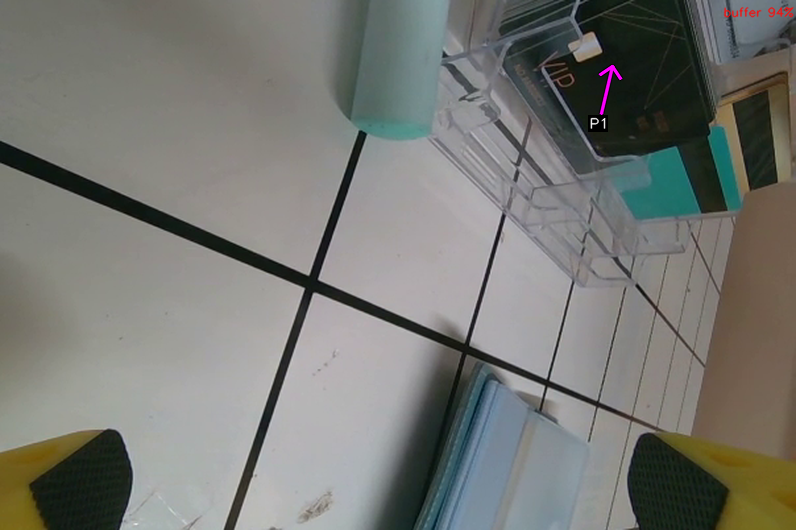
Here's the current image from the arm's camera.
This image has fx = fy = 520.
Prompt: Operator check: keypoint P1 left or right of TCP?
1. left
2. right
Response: 2.

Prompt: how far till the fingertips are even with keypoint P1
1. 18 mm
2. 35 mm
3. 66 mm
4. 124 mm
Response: 4.

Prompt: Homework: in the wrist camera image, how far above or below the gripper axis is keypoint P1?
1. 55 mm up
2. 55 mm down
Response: 1.

